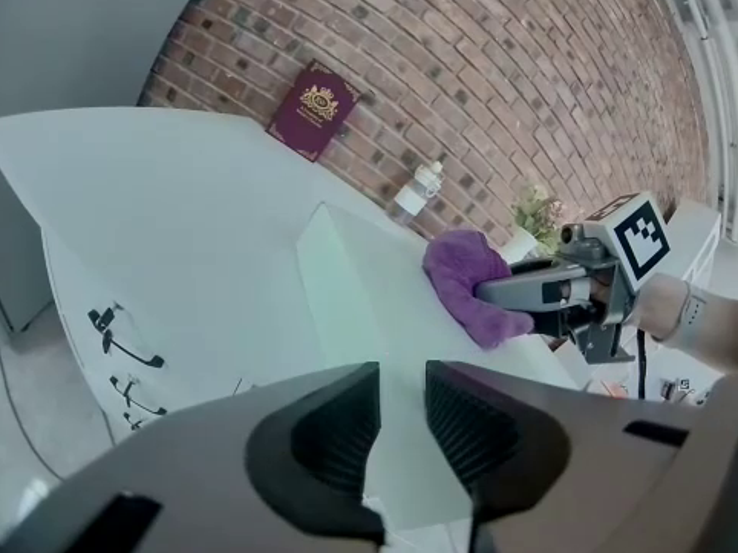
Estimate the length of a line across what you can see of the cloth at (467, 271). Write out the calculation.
Real size ≈ 11.9 cm
Edges: (446, 231), (504, 341)
Size in the image = √((504 - 446)² + (341 - 231)²) = 124 px
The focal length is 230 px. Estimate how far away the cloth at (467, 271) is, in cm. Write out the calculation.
Distance = focal length × real size / size in the image = 230 × 11.9 / 124 = 22.1 cm
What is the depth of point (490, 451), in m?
0.061
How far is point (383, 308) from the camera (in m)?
0.139
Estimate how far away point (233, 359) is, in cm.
10.9
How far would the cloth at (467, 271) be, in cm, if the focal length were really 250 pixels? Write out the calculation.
Distance = focal length × real size / size in the image = 250 × 11.9 / 124 = 24.0 cm
